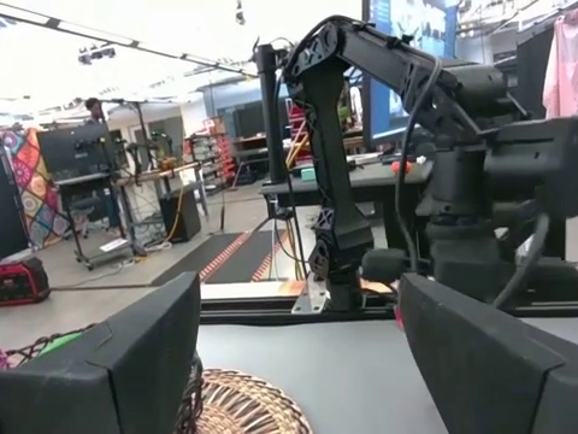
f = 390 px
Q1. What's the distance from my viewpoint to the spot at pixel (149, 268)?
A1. It's roughly 360.5cm from the lens.

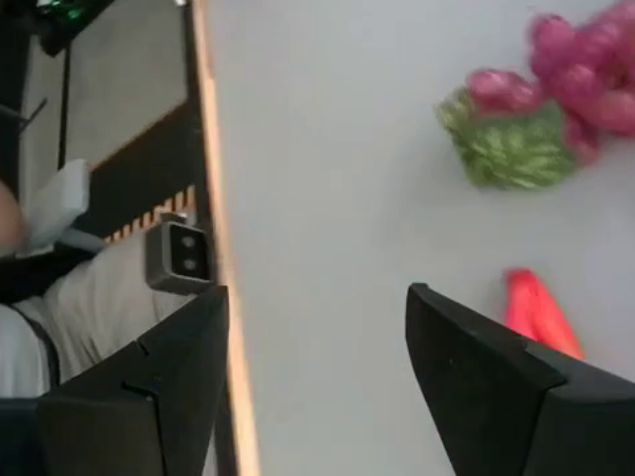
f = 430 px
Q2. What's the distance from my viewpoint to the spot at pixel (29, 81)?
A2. It's roughly 269.6cm from the lens.

